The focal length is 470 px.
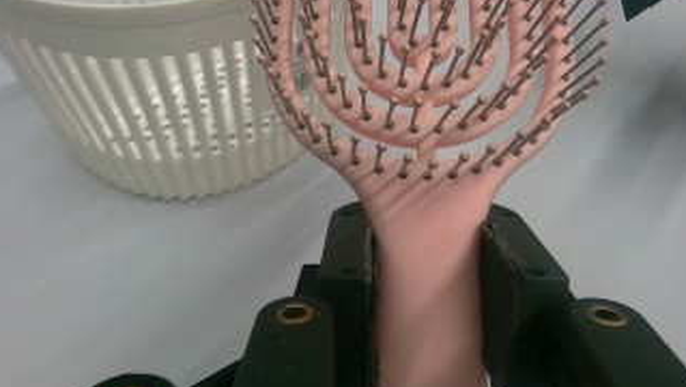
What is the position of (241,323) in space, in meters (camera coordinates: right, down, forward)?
(-0.041, 0.053, 0.192)

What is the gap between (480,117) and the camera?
85mm

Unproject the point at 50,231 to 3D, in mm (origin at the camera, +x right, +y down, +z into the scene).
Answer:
(-129, 17, 216)

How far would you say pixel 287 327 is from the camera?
69 millimetres

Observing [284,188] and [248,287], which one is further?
[284,188]

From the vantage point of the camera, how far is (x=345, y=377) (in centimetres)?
8.0

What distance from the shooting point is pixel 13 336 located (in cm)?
18.5

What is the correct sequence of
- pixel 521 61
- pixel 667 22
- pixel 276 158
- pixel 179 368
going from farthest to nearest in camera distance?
pixel 667 22
pixel 276 158
pixel 179 368
pixel 521 61

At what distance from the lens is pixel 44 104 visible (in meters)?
0.200

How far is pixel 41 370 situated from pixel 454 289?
6.54 inches

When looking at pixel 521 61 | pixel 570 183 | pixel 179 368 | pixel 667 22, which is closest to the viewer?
pixel 521 61

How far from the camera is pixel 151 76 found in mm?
173

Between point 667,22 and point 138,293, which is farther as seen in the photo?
point 667,22

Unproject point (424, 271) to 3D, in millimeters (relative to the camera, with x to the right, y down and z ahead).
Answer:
(16, 15, 88)

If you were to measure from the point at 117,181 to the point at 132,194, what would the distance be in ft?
0.038

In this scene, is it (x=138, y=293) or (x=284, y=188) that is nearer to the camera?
(x=138, y=293)

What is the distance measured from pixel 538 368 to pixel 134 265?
180 millimetres

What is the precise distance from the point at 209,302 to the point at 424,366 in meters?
0.134

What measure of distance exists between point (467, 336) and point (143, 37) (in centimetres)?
13.4

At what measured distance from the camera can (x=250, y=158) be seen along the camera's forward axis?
217mm

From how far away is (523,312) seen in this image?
72mm

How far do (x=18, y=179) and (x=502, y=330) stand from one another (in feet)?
0.790

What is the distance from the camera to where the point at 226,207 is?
230mm
